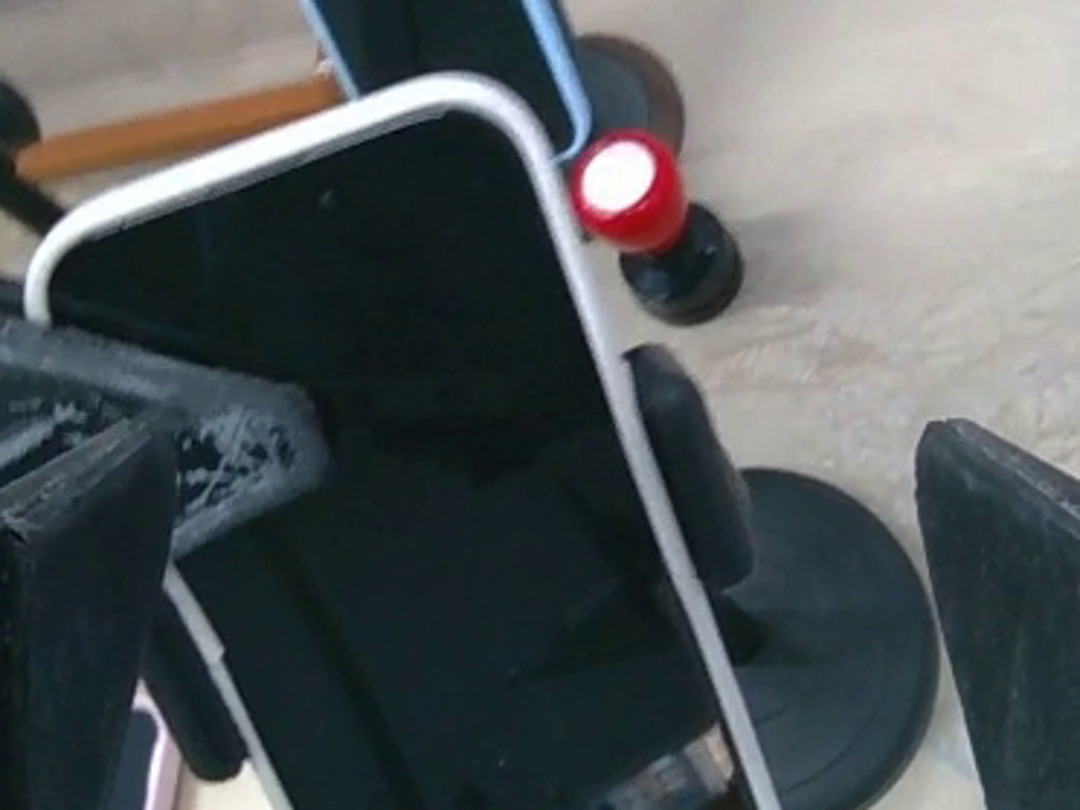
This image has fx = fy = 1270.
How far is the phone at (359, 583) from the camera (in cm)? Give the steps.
Actual size: about 7.2 cm
Edge pixels: (198, 642), (656, 475)
Apparent size = sqrt((656 - 198)^2 + (642 - 475)^2) = 487 px
Distance = focal length * actual size / apparent size = 1270 * 7.2 / 487 = 18.8 cm
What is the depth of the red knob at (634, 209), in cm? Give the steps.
Actual size: about 3.9 cm
Edge pixels: (606, 134), (650, 251)
Apparent size = sqrt((650 - 606)^2 + (251 - 134)^2) = 125 px
Distance = focal length * actual size / apparent size = 1270 * 3.9 / 125 = 39.6 cm
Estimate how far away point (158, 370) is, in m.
0.17
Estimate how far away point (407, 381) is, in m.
0.18
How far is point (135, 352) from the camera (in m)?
0.17
